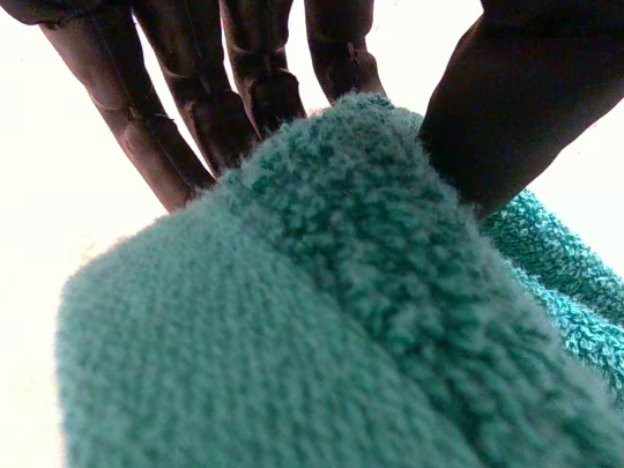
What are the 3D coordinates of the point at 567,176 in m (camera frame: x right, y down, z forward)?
(0.502, -0.113, 0.876)

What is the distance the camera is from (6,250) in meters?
0.61

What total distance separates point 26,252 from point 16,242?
0.72 inches

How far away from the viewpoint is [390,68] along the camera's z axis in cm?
79.1

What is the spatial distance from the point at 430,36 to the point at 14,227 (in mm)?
732

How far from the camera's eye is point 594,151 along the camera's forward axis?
0.90m

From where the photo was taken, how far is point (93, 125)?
65.1 centimetres

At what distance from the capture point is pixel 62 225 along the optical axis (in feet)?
2.06

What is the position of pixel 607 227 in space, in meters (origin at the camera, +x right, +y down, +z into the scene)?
(0.594, -0.014, 0.894)

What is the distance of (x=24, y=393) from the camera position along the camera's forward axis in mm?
599

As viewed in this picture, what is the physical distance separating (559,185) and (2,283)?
0.94 m

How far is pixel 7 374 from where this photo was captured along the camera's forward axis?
597mm

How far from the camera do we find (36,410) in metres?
0.60

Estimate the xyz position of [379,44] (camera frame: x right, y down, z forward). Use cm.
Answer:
(11.7, -32.7, 79.0)

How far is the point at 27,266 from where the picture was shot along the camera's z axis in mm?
614
